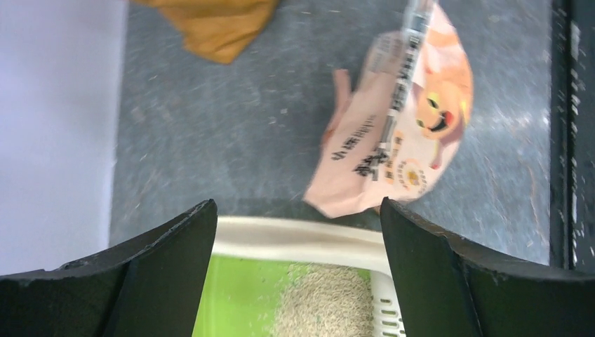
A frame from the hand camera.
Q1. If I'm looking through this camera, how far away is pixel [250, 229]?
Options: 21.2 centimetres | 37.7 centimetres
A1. 37.7 centimetres

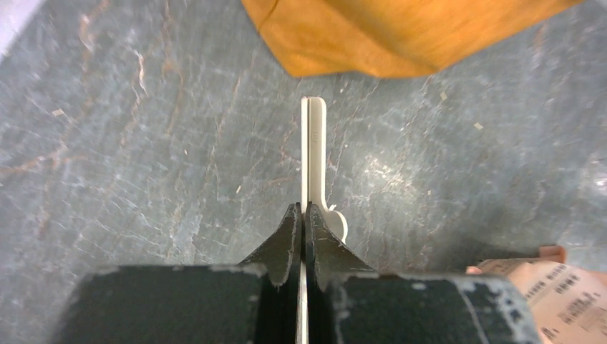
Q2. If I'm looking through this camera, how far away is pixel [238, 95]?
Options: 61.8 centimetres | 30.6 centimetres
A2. 30.6 centimetres

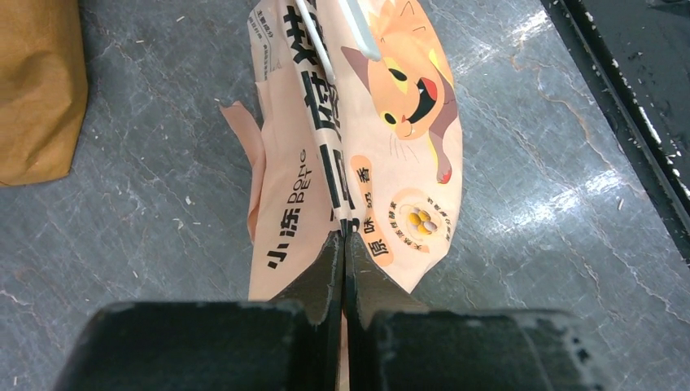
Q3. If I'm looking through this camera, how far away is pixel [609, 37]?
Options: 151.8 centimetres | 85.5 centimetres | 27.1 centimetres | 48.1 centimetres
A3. 27.1 centimetres

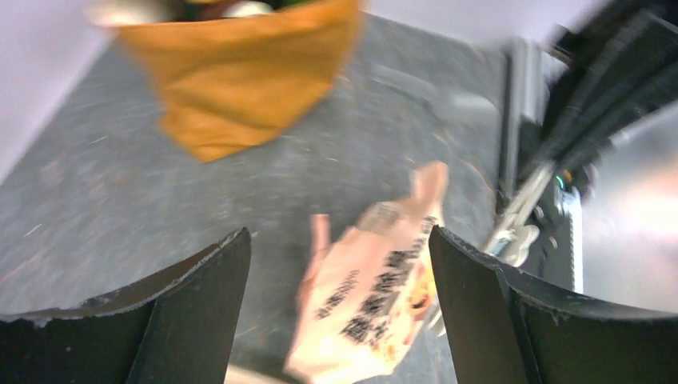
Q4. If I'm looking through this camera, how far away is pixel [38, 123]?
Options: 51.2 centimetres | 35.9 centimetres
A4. 51.2 centimetres

